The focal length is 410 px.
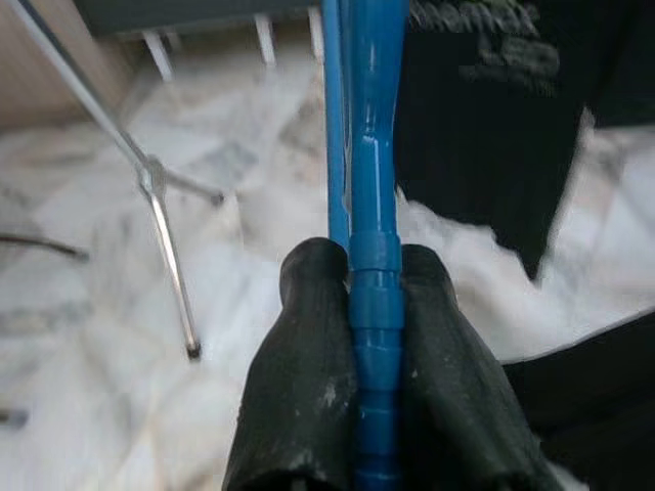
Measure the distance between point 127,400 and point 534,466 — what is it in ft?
2.960

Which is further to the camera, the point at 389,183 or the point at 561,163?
the point at 561,163

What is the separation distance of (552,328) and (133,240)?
3.271 feet

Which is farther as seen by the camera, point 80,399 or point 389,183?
point 80,399

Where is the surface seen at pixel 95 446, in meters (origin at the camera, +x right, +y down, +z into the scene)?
(-0.434, 0.371, 0.762)

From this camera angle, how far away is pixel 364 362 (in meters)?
0.065

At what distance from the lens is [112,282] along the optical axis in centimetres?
97.3

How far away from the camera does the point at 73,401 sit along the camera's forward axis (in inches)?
32.07

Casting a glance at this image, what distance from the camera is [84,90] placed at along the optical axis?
1.858ft

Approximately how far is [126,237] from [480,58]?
3.015 ft

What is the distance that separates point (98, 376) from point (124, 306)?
0.532 ft

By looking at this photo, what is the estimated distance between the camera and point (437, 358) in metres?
0.060

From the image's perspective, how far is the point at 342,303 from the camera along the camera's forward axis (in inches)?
2.90

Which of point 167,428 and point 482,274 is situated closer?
point 167,428

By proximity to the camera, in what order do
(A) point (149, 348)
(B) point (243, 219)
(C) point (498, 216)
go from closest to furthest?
(C) point (498, 216) < (A) point (149, 348) < (B) point (243, 219)

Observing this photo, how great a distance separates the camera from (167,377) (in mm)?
826

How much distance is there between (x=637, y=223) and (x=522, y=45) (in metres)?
0.714

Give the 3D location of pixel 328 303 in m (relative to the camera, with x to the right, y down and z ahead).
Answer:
(0.000, 0.009, 0.071)

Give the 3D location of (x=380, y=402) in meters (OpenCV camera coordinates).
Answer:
(0.008, 0.024, 0.064)

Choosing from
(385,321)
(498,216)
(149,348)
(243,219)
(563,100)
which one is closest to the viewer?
(385,321)

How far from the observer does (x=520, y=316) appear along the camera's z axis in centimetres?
84.5

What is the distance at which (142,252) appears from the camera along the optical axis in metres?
1.023

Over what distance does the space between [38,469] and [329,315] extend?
3.123 ft
